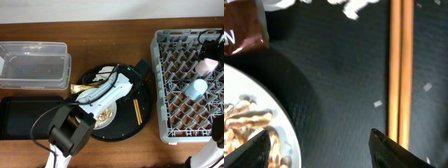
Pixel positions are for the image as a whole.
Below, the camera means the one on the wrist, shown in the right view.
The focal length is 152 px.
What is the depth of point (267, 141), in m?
0.09
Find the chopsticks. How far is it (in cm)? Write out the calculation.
Pixel: (401, 70)
Edges: (389, 74), (412, 75)
Span in the image = √((412 - 389)² + (75 - 74)²) = 23 px
Actual span ≈ 1.9 cm
Depth = focal length · actual span / span in the image = 152 · 1.9 / 23 = 12.6 cm
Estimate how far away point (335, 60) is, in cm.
13.3
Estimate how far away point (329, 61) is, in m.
0.13
